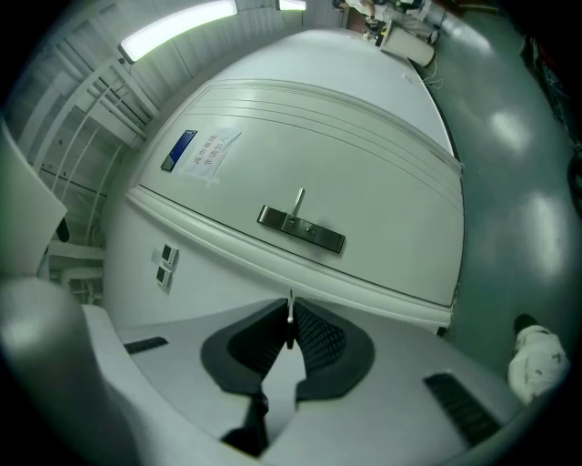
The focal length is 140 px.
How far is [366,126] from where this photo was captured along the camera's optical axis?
58.4 centimetres

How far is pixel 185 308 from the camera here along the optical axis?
46.4cm

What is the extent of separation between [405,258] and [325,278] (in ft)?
1.209

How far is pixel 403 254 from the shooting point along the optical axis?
0.484 m

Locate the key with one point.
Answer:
[290,318]

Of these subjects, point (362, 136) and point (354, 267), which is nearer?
point (354, 267)

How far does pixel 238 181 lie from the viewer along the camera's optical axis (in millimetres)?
540

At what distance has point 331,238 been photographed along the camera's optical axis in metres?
0.489

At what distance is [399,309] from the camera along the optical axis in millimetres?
433

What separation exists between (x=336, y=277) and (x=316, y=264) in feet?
0.281

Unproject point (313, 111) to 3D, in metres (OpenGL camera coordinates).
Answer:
(0.118, 0.638, -0.600)

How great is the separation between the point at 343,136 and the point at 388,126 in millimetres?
348

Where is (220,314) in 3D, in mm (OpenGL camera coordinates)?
(-281, -336, -461)

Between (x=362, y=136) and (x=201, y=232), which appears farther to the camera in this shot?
(x=362, y=136)

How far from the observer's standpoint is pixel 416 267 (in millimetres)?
475

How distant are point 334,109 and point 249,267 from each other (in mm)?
900

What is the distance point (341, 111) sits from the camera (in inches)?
23.62
